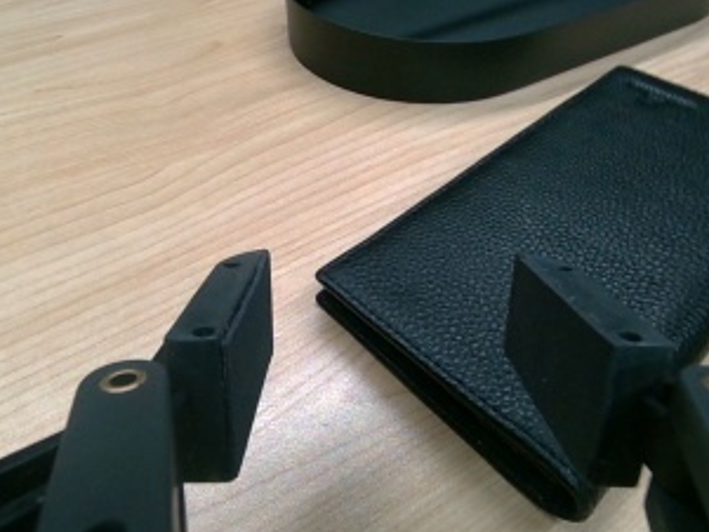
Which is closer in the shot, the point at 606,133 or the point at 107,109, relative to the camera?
the point at 606,133

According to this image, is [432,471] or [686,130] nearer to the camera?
[432,471]

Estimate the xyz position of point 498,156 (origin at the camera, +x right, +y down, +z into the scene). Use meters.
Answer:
(0.055, -0.042, 0.199)

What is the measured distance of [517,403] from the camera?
13.1 cm

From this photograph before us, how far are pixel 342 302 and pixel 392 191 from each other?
6.6cm

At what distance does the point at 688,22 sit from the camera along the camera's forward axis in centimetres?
30.2

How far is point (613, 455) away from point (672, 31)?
0.32 meters

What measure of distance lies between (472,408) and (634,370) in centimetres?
6.7

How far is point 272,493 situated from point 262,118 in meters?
0.17

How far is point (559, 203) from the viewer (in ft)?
0.59

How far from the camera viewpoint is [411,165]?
0.705 ft

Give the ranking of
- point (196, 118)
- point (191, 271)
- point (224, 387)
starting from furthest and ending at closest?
1. point (196, 118)
2. point (191, 271)
3. point (224, 387)

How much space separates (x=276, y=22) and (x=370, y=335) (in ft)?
0.75

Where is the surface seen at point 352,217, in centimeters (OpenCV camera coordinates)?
(-0.1, -1.8, 19.4)

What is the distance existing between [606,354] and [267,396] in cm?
9.8

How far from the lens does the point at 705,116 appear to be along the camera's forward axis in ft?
0.70

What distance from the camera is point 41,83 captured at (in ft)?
0.83

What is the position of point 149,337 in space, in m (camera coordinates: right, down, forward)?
(-0.064, 0.022, 0.157)

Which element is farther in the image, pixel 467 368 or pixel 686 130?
pixel 686 130

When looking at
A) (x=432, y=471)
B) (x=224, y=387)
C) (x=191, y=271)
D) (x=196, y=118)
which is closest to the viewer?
(x=224, y=387)

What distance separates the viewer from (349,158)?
21.7 centimetres

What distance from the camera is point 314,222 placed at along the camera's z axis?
191mm

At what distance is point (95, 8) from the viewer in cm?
31.3
